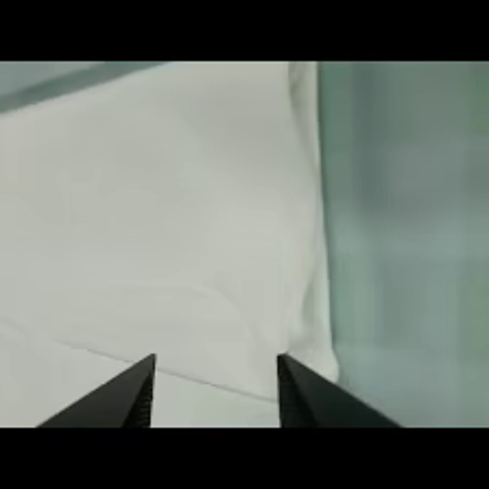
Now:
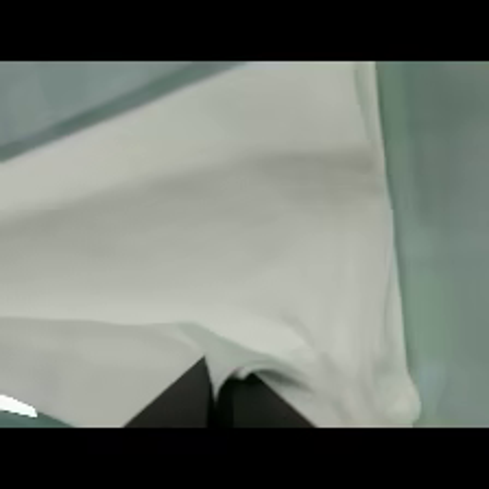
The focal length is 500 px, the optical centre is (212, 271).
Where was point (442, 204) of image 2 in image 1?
[355, 201]
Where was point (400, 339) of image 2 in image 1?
[318, 316]
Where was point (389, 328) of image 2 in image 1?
[310, 306]
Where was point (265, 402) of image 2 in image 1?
on the gripper
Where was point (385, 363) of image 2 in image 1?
[305, 336]
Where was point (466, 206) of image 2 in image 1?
[374, 205]
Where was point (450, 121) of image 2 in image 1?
[364, 127]
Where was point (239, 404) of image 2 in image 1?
on the gripper
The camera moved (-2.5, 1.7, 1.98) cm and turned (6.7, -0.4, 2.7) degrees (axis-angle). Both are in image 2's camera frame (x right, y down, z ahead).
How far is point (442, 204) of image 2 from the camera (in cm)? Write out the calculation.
Match in image 1: (355, 201)
Lens distortion: small
With the camera's turn undone = (355, 201) rotated by (-6.7, 0.4, -2.7) degrees = (355, 253)
Disparity in x = 355 - 442 = -87 px
Pixels from centre = 355 - 212 = 143 px
Depth = (focal length * move right - pixels from centre * move ahead) / disparity = (500 * (-2.5) - 143 * 1.98) / (-87) = (-1250 - 283.14) / (-87) = -1533.14 / (-87) = 17.6 cm
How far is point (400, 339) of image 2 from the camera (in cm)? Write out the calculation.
Match in image 1: (318, 316)
Lens distortion: small
With the camera's turn undone = (318, 316) rotated by (-6.7, 0.4, -2.7) degrees = (327, 371)
Disparity in x = 327 - 400 = -73 px
Pixels from centre = 327 - 212 = 115 px
Depth = (focal length * move right - pixels from centre * move ahead) / disparity = (500 * (-2.5) - 115 * 1.98) / (-73) = (-1250 - 227.7) / (-73) = -1477.7 / (-73) = 20.2 cm
